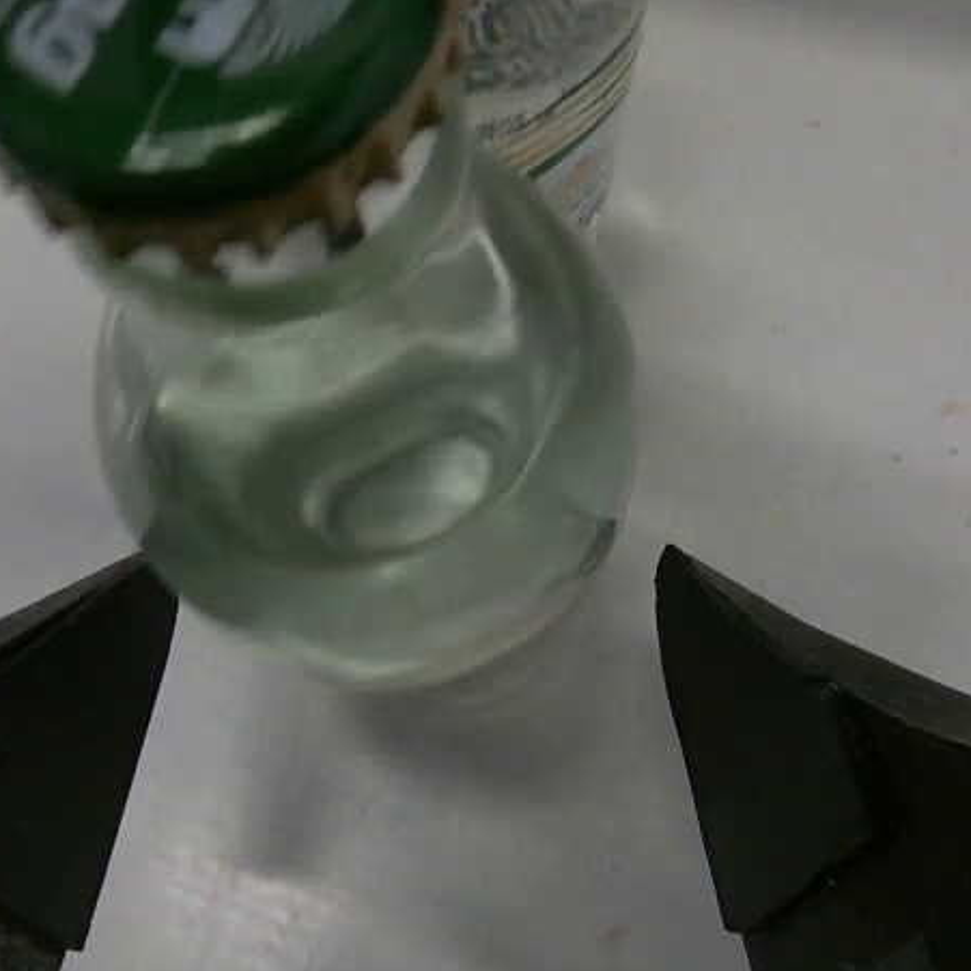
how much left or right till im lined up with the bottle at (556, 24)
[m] Right by 0.02 m
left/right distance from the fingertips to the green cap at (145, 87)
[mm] Left by 13 mm
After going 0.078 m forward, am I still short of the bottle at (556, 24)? No
